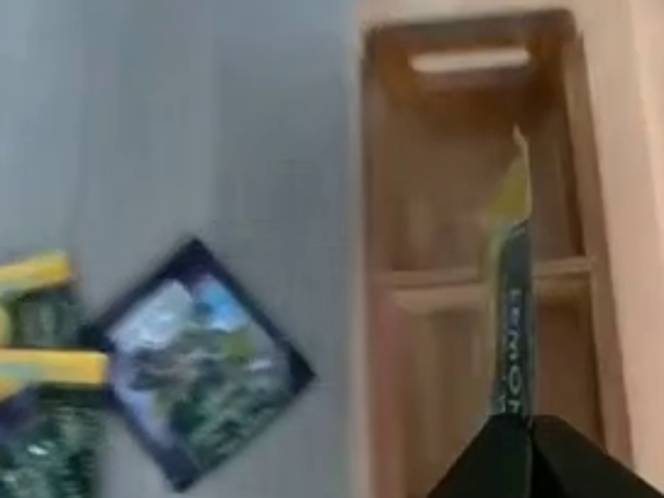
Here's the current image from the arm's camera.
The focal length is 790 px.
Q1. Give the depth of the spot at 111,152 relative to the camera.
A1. 342 millimeters

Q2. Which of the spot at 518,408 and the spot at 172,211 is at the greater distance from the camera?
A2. the spot at 172,211

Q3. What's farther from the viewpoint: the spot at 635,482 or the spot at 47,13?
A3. the spot at 47,13

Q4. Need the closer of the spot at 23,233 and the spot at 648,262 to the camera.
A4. the spot at 648,262

